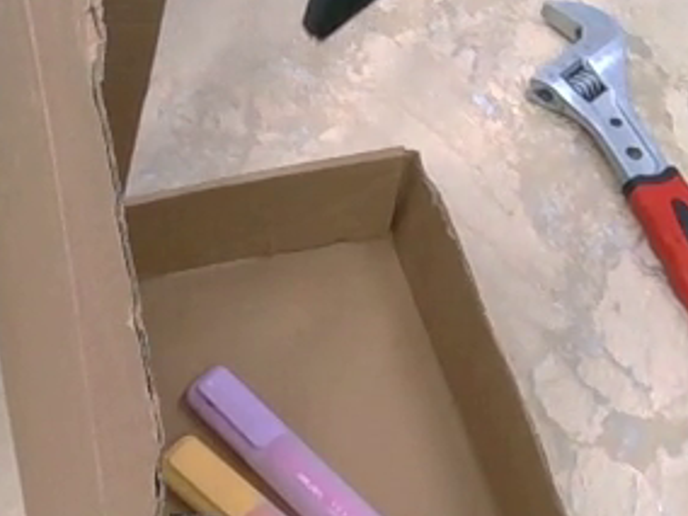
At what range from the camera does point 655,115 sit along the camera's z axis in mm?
575

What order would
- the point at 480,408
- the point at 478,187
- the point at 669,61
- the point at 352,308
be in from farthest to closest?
the point at 669,61, the point at 478,187, the point at 352,308, the point at 480,408

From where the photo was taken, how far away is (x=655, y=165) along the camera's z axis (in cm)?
54.2

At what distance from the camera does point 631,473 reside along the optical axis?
460mm

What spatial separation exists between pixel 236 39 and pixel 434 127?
0.121 metres

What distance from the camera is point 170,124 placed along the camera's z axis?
0.547 m

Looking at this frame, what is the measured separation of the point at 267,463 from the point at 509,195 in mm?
197

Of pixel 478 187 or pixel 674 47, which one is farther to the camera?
pixel 674 47

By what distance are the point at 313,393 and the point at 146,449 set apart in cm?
31.7

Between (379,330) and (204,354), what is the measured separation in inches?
3.21

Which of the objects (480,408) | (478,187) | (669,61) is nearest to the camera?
(480,408)

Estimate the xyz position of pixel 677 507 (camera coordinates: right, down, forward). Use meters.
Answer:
(0.141, 0.107, 0.453)

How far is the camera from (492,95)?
57.4 centimetres

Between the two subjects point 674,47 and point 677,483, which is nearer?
point 677,483

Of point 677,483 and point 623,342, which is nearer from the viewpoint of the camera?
point 677,483

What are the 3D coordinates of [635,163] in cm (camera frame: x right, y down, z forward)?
(14.3, -4.5, 54.1)

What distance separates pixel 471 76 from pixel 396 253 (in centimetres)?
12.6

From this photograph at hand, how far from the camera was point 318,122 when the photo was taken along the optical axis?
55.6cm

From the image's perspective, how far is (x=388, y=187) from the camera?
0.481m

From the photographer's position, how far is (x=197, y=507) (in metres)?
0.424

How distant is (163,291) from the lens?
0.489 meters

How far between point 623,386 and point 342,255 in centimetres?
14.2

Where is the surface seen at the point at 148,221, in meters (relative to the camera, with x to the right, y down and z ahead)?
(-0.088, -0.016, 0.465)
